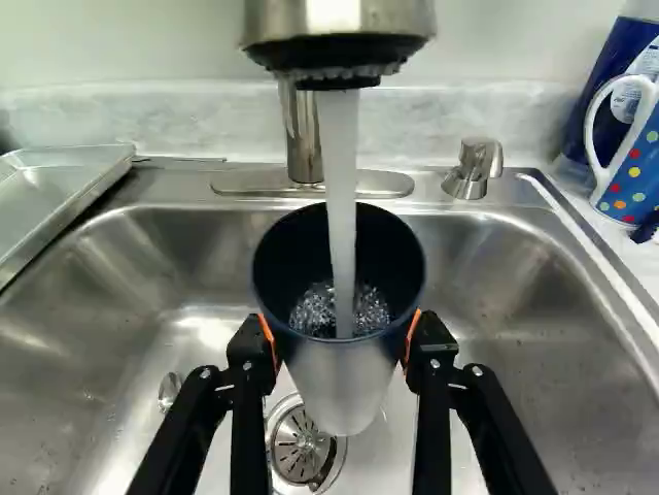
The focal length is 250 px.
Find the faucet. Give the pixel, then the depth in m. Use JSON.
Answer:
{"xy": [340, 27], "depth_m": 0.049}

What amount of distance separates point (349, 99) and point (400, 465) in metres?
0.381

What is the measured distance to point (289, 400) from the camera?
1.131 ft

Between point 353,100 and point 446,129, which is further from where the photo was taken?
point 446,129

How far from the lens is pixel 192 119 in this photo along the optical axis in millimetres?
342

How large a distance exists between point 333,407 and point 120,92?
1.523 feet

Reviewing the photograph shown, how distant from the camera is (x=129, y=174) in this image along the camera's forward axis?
34.2 cm

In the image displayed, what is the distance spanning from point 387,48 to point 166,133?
42.2 cm

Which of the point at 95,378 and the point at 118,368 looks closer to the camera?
the point at 95,378

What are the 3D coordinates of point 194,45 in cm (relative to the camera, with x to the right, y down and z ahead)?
(-18.3, -26.7, 30.2)

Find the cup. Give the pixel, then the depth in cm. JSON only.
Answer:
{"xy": [340, 387], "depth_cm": 11.4}

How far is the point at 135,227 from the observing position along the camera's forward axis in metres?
0.308

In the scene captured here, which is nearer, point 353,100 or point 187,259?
point 353,100

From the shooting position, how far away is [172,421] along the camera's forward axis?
97 mm

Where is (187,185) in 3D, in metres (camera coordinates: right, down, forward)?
(-0.201, -0.096, 0.326)

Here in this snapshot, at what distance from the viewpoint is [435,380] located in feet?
0.374

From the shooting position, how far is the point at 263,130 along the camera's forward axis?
350mm

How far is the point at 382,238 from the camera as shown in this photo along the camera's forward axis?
145mm

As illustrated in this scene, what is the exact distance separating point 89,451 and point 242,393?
0.353 metres

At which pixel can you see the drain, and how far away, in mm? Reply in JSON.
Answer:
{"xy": [299, 450], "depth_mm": 312}
